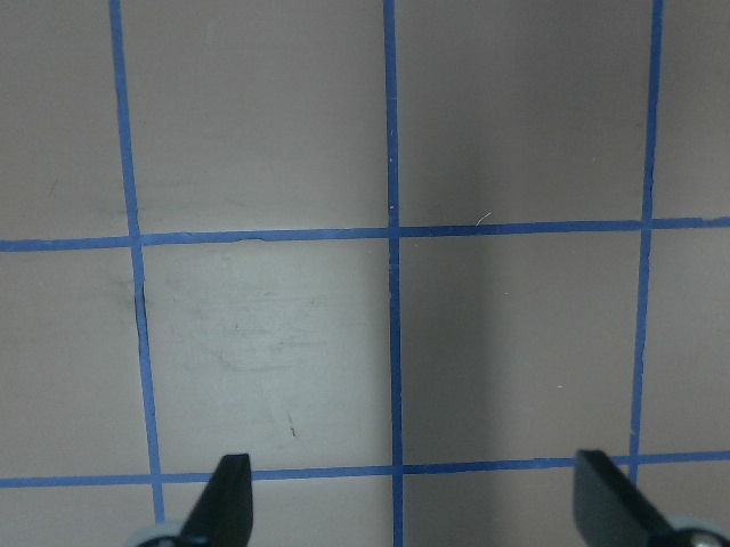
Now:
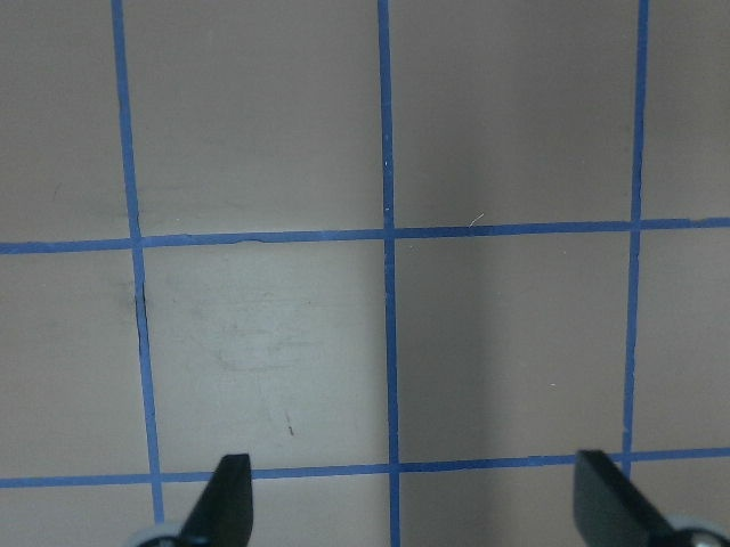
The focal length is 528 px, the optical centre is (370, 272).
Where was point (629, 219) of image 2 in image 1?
[640, 218]
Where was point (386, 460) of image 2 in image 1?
[389, 462]
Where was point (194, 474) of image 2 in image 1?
[194, 475]
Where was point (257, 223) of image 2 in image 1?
[258, 221]
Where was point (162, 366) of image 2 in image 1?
[162, 366]
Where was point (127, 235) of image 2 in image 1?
[125, 233]
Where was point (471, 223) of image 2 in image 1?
[478, 222]
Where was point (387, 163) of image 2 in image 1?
[392, 160]
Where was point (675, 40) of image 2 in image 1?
[690, 34]
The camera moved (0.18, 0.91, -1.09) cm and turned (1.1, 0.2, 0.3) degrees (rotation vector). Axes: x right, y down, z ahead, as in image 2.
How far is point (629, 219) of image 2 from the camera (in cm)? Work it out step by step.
Same point in image 1: (640, 218)
Lens distortion: small
With the camera's turn undone = (640, 218) rotated by (-1.1, -0.2, -0.3) degrees = (637, 227)
Disparity in x = 637 - 629 = 8 px, too small to triangulate
Estimated depth ~ 51.0 cm
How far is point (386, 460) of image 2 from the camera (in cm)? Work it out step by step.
Same point in image 1: (389, 462)
Lens distortion: small
With the camera's turn undone = (389, 462) rotated by (-1.1, -0.2, -0.3) degrees = (388, 473)
Disparity in y = 473 - 460 = 13 px
Pixels from centre = 473 - 272 = 201 px
Depth = (focal length * move down - pixels from centre * move ahead) / disparity = (528 * 0.91 - 201 * (-1.09)) / 13 = (480.48 - (-219.09)) / 13 = 699.57 / 13 = 53.8 cm
